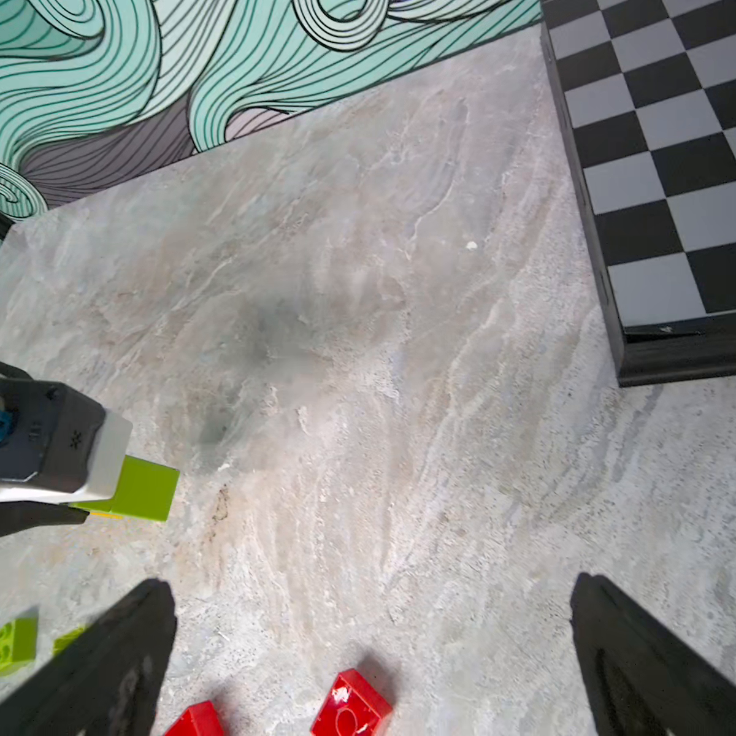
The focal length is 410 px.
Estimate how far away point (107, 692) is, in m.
0.08
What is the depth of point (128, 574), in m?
0.34
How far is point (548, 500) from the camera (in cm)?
24.9
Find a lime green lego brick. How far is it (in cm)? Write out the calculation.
Location: (11, 645)
Endpoints: (0, 628), (19, 669)
Size in the image = √((19 − 0)² + (669 − 628)²) = 45 px
Physical size ≈ 3.6 cm
Depth = focal length × physical size ÷ size in the image = 410 × 3.6 ÷ 45 = 32.8 cm
